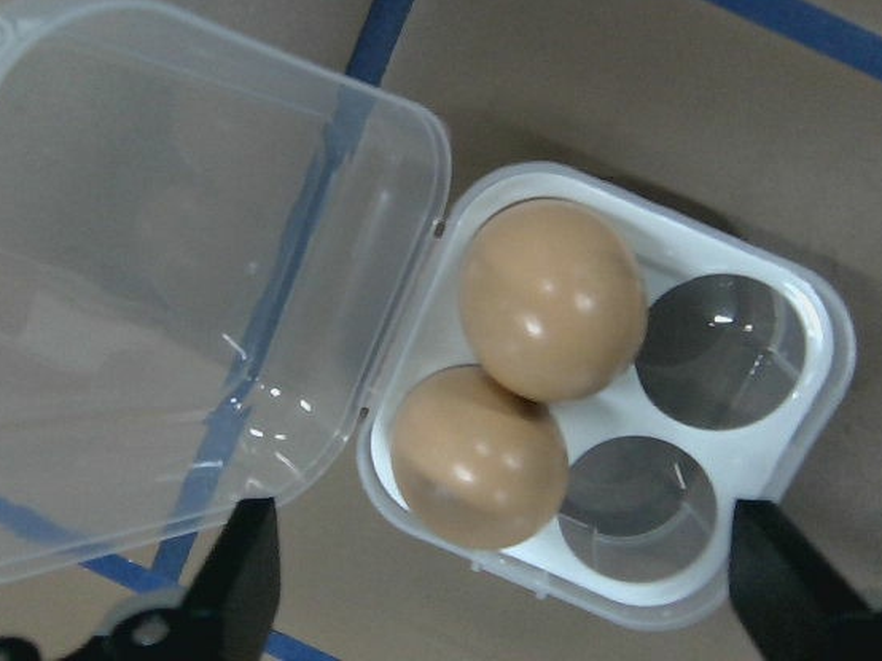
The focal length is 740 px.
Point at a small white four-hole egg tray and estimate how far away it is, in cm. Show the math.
Pixel: (749, 462)
Opposite edges: (400, 314), (787, 482)
Apparent size = sqrt((787 - 400)^2 + (482 - 314)^2) = 422 px
Real size ≈ 10.7 cm
Depth = focal length * real size / apparent size = 740 * 10.7 / 422 = 18.8 cm
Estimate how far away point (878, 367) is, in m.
0.209
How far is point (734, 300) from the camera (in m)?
0.200
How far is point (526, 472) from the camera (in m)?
0.159
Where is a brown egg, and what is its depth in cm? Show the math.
Pixel: (476, 453)
Opposite edges: (398, 415), (557, 509)
Apparent size = sqrt((557 - 398)^2 + (509 - 415)^2) = 185 px
Real size ≈ 4.1 cm
Depth = focal length * real size / apparent size = 740 * 4.1 / 185 = 16.4 cm
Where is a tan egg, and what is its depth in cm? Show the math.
Pixel: (554, 317)
Opposite edges: (531, 201), (571, 398)
Apparent size = sqrt((571 - 531)^2 + (398 - 201)^2) = 201 px
Real size ≈ 4.4 cm
Depth = focal length * real size / apparent size = 740 * 4.4 / 201 = 16.2 cm
